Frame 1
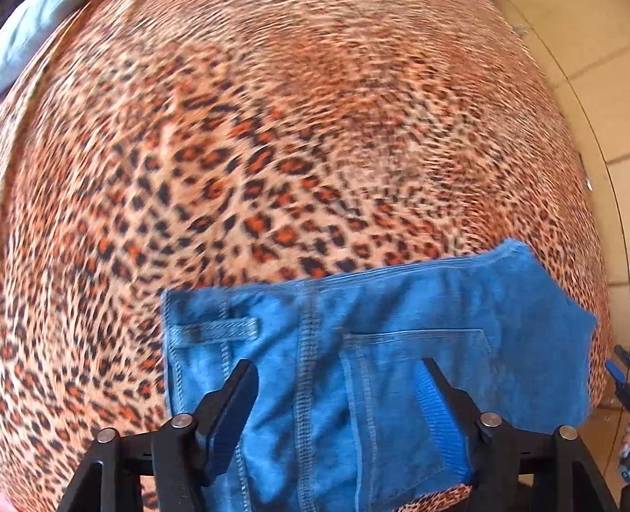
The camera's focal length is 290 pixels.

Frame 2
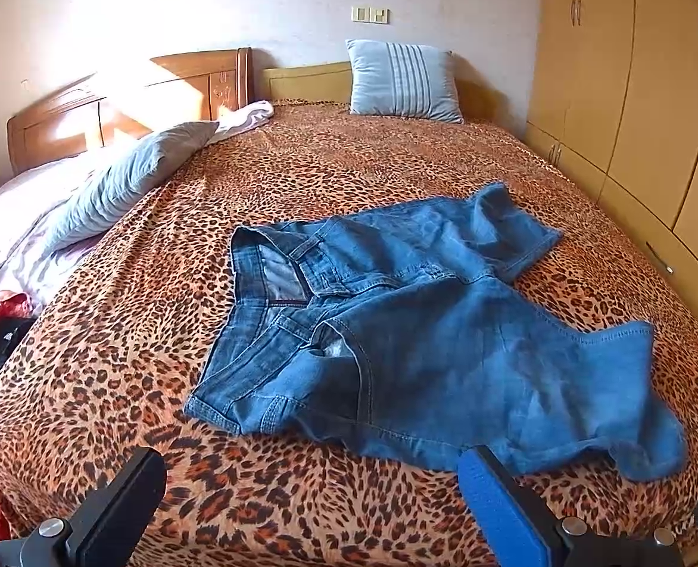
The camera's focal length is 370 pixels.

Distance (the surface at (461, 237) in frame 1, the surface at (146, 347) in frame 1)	30.0cm
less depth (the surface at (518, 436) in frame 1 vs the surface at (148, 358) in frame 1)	the surface at (518, 436) in frame 1
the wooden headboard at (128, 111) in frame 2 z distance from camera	156.4cm
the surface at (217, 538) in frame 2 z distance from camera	21.3cm
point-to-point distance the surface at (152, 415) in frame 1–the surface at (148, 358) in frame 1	4.5cm
